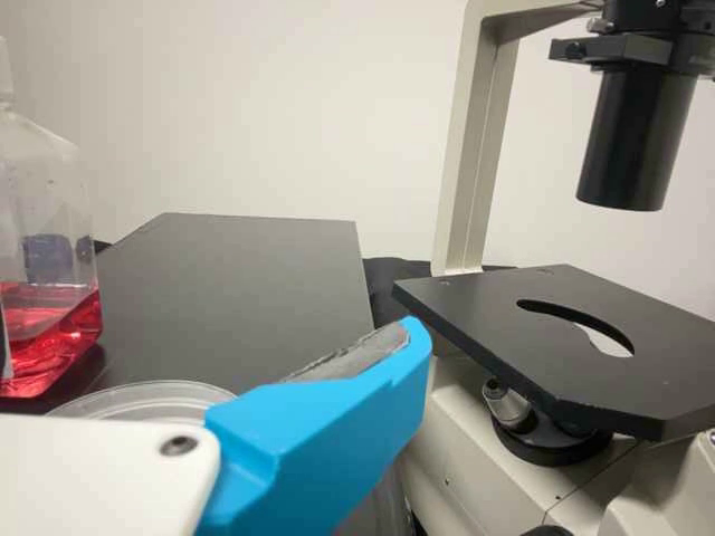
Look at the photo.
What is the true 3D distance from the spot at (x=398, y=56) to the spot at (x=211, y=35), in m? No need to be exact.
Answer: 0.37 m
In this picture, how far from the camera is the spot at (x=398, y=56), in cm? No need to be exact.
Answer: 97 cm
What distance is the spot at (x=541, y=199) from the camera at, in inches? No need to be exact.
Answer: 43 in
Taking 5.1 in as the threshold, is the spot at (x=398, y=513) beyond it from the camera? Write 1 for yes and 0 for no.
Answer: 1
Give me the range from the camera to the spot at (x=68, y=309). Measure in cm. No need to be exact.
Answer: 26 cm
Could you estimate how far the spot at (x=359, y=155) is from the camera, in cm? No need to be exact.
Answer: 103 cm
